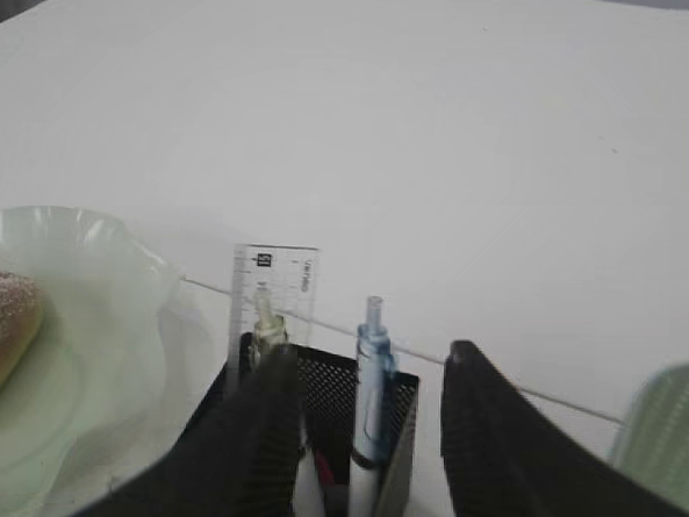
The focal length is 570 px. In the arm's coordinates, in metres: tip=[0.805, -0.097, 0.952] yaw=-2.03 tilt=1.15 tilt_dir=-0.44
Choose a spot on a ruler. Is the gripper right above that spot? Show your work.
Ruler: pixel (274, 282)
Spot straight below the gripper: (371, 494)
Offset right in the picture ≈ -0.033 m
Offset up in the picture ≈ 0.063 m
Picture right, in the arm's axes = (cos(yaw), sin(yaw)) = (cos(-2.03), sin(-2.03)) = (-0.443, -0.896)
Picture up, in the arm's axes = (-sin(yaw), cos(yaw)) = (0.896, -0.443)
Move = offset right × picture right + offset up × picture up = -0.033 × (-0.443, -0.896) + 0.063 × (0.896, -0.443) = (0.071, 0.002) m
Target = tip + move = (0.805, -0.097) + (0.071, 0.002) = (0.876, -0.095) m
Length of the move = √(0.071² + 0.002²) = 0.071 m
Lined up (within 0.02 m)? 0.071 ≥ 0.02, so no
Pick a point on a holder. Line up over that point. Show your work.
Holder: pixel (331, 389)
Spot straight below the gripper: (371, 494)
Offset right in the picture ≈ -0.015 m
Offset up in the picture ≈ 0.045 m
Picture right, in the arm's axes = (cos(yaw), sin(yaw)) = (cos(-2.03), sin(-2.03)) = (-0.443, -0.896)
Picture up, in the arm's axes = (-sin(yaw), cos(yaw)) = (0.896, -0.443)
Move = offset right × picture right + offset up × picture up = -0.015 × (-0.443, -0.896) + 0.045 × (0.896, -0.443) = (0.047, -0.006) m
Target = tip + move = (0.805, -0.097) + (0.047, -0.006) = (0.852, -0.103) m
Length of the move = √(0.047² + (-0.006)²) = 0.047 m
Lined up already (within 0.02 m)? 0.047 ≥ 0.02, so no
